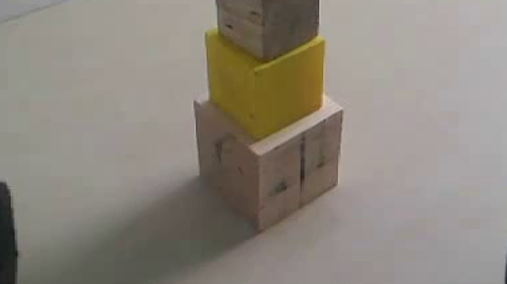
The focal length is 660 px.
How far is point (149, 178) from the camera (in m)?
0.53
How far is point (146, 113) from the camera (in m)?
0.60
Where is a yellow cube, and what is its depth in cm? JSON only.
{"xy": [267, 95], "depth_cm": 43.5}
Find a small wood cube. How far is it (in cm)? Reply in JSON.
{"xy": [267, 177], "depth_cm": 45.8}
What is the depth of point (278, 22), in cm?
41.8
